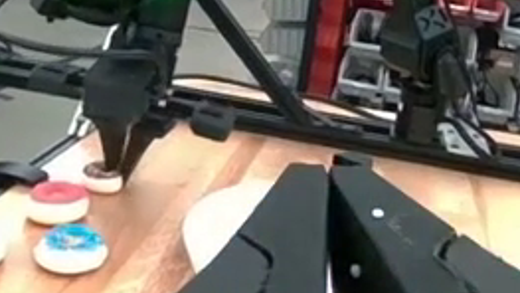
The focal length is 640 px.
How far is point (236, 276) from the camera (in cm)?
6.4
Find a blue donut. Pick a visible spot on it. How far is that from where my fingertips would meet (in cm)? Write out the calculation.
Where the fingertips would meet: pixel (322, 177), depth ≈ 10.9 cm
Blue donut: pixel (72, 236), depth ≈ 46.1 cm
Ahead = object depth − fingertip depth = 46.1 − 10.9 = 35.2 cm
Right of the fingertips ≈ -14.6 cm
Down from the fingertips ≈ 10.2 cm
Total distance = √(ahead² + right² + down²) = √(35.2² + (-14.6)² + 10.2²) = 39.4 cm
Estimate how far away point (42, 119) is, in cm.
289.1
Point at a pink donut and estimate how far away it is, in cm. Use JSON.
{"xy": [54, 193], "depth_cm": 51.8}
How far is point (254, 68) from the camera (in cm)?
74.4
